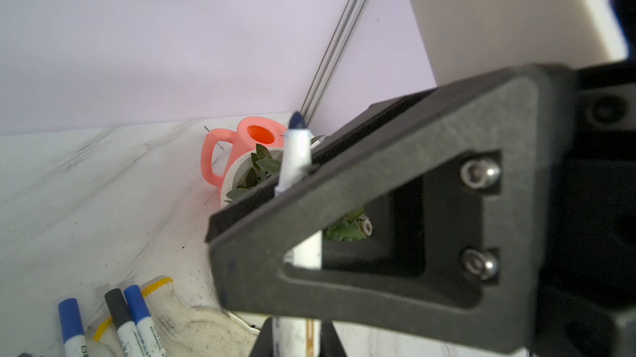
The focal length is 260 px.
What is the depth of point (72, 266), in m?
0.261
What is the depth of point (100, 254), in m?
0.279
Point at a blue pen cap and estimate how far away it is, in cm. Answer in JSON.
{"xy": [135, 298], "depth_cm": 24.8}
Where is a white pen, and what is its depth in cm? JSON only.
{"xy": [296, 333], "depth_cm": 6.5}
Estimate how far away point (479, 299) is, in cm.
6.1
